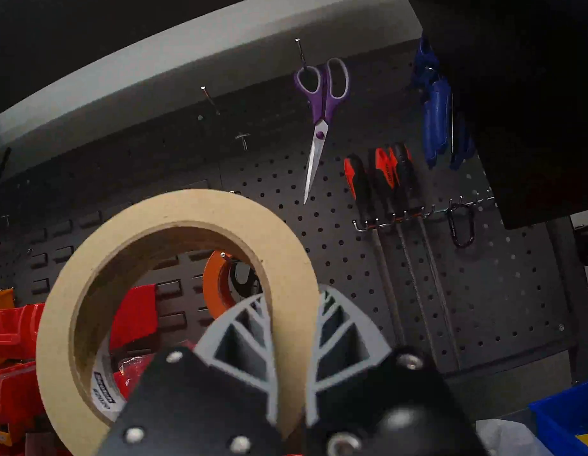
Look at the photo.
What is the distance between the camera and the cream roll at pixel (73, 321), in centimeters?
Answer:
10.4 cm
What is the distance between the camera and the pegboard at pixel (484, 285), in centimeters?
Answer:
40.6 cm
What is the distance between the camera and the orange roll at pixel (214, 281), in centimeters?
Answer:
34.6 cm
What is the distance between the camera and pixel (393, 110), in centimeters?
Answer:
46.4 cm
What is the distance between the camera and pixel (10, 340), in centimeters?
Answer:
35.2 cm
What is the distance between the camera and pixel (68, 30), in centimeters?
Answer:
47.8 cm
